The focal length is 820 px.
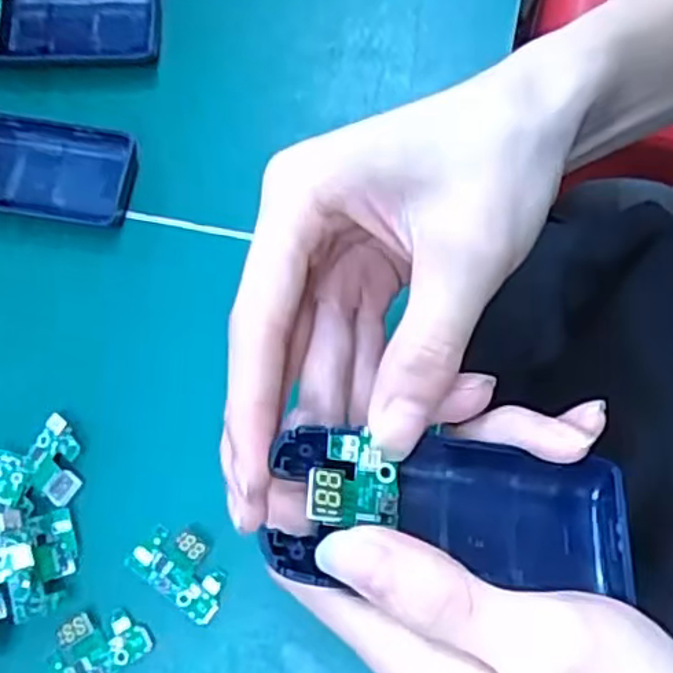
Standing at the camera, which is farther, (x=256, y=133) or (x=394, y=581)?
(x=256, y=133)

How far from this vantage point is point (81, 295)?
353 mm

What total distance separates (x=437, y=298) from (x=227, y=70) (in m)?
0.217

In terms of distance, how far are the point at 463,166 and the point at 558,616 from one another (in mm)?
117

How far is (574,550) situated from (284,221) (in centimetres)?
12.4

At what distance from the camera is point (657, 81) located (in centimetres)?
27.3

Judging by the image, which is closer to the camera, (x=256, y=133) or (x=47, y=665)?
(x=47, y=665)

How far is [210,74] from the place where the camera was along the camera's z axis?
0.381 m

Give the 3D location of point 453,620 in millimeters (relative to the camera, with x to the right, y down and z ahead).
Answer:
(28, 67, 194)

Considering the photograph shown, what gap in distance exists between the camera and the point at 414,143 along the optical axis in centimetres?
22.7

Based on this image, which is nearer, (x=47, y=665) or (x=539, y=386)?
(x=47, y=665)

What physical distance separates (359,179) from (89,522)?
7.51 inches

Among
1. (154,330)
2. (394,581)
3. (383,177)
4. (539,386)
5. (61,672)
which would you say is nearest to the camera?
(394,581)

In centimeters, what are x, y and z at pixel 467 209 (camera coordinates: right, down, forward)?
(3.5, -3.4, 21.8)

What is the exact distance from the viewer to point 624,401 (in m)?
0.446

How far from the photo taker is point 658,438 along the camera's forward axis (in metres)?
0.426

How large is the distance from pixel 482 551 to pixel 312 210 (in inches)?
4.17

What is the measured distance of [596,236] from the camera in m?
0.506

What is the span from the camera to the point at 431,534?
0.227m

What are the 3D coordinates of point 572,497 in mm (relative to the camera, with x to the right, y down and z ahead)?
(69, 47, 241)

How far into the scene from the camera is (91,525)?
0.329 m

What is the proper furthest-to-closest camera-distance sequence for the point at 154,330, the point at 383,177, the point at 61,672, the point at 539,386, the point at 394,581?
the point at 539,386 → the point at 154,330 → the point at 61,672 → the point at 383,177 → the point at 394,581
